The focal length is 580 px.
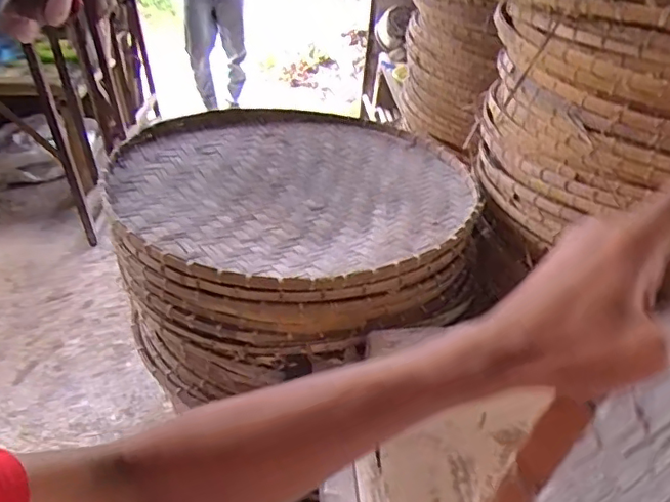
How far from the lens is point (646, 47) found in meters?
0.838

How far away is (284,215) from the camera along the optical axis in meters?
1.103

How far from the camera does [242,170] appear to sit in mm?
1221

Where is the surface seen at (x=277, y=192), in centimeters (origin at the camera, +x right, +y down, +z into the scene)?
(-11.7, -11.9, 117.8)

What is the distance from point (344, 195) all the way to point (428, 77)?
700 millimetres

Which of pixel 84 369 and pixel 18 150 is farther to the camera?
pixel 18 150

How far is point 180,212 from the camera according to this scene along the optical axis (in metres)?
1.048

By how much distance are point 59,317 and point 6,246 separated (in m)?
0.408

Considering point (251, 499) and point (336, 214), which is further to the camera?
point (336, 214)

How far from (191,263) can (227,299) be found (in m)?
0.079

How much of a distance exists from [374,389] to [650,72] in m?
0.791

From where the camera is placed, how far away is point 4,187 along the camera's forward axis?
7.510ft

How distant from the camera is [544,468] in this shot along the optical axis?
0.294 metres

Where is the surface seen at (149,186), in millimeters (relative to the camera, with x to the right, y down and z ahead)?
(-348, -120, 1087)

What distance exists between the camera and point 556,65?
94.6cm

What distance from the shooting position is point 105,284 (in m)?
2.041

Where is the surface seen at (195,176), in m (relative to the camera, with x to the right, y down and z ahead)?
(-0.280, -0.149, 1.165)

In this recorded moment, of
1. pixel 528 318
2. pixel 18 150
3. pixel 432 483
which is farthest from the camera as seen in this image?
pixel 18 150

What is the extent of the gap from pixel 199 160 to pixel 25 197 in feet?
4.742

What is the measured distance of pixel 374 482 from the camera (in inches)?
29.22

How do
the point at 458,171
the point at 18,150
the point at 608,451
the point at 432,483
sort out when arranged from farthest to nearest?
the point at 18,150, the point at 458,171, the point at 432,483, the point at 608,451

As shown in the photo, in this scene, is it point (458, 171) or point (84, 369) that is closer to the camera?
point (458, 171)

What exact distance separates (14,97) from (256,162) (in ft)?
4.162
